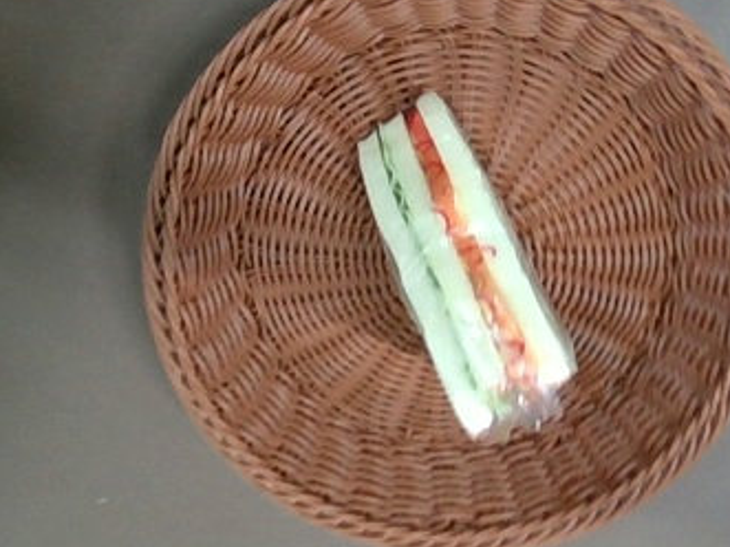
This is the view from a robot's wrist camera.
At which pixel can you see the basket, and how far away, in centimetres? Answer in JSON.
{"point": [671, 140], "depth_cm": 39.7}
In the actual world, the point at (347,424) is how far from the point at (192,464)? Report lengths in centimetres. Answer in JSON.
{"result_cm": 9.5}
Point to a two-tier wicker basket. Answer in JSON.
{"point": null}
Tell me the distance between the camera and the sandwich. Report lengths in centimetres. Answer in JSON.
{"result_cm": 34.6}
